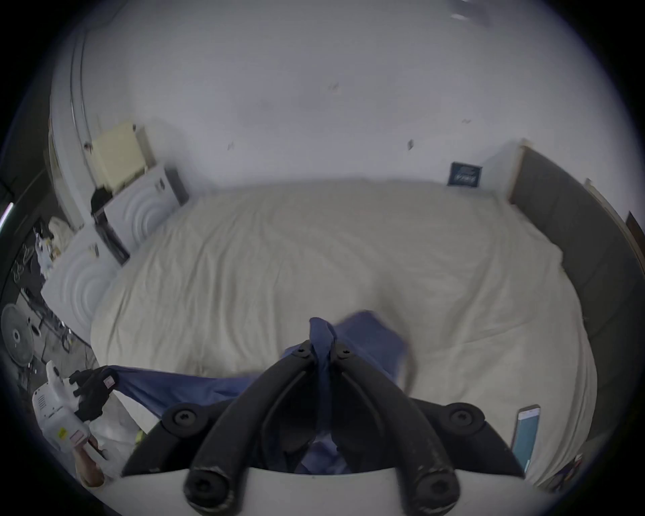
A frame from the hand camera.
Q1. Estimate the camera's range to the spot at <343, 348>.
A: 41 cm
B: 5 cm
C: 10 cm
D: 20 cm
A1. C

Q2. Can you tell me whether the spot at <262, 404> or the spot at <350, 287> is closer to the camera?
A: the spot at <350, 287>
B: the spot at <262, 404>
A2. B

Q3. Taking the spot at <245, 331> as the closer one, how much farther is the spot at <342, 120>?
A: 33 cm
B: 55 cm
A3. A

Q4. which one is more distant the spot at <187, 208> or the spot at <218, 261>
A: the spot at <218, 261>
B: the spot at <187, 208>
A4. B

